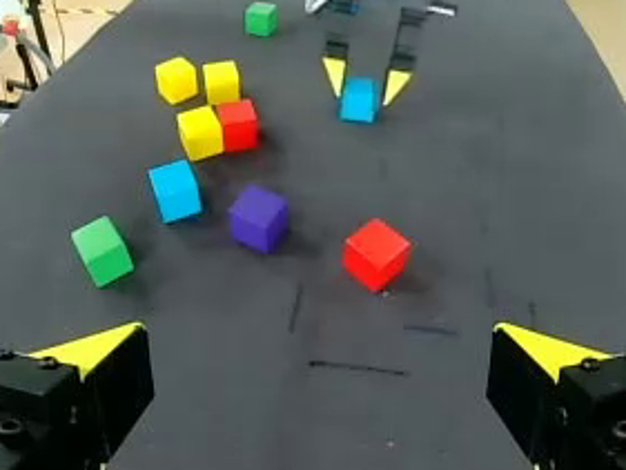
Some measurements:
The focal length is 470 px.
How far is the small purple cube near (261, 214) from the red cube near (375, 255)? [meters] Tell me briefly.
0.078 m
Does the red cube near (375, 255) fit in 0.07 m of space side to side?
yep
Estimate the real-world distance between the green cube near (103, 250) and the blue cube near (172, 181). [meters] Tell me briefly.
Just about 0.073 m.
